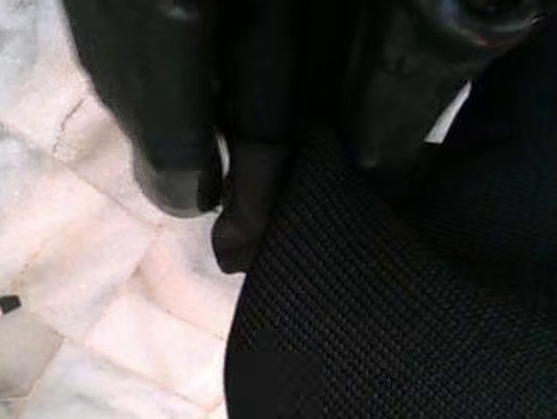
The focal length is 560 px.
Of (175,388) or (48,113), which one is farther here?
(175,388)

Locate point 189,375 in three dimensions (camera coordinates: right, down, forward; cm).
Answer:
(-15.0, 28.1, 92.4)

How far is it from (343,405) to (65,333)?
0.93 meters

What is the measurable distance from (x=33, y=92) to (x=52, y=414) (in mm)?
568

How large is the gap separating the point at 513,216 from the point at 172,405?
94.6 centimetres

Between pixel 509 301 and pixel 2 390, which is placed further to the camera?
pixel 2 390

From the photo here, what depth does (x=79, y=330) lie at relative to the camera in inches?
35.67

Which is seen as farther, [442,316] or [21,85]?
[21,85]

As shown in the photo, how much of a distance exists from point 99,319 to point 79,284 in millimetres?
69

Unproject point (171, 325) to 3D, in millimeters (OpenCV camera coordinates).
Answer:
(-174, 188, 895)

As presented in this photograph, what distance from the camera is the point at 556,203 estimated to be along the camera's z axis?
0.09m

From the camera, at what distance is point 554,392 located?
0.07 meters

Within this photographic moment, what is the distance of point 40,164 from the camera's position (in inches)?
32.33

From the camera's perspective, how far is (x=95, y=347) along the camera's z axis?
3.002ft

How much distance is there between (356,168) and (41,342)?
960 millimetres

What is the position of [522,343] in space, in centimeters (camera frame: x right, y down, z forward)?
(3.1, 1.7, 7.3)

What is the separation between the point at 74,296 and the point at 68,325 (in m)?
0.06

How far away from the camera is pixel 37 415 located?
3.170ft

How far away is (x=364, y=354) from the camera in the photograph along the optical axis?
2.84 inches

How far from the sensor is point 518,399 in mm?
71

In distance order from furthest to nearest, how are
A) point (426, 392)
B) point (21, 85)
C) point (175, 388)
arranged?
1. point (175, 388)
2. point (21, 85)
3. point (426, 392)

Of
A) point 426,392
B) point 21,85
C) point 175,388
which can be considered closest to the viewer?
point 426,392

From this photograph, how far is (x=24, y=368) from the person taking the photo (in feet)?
3.06
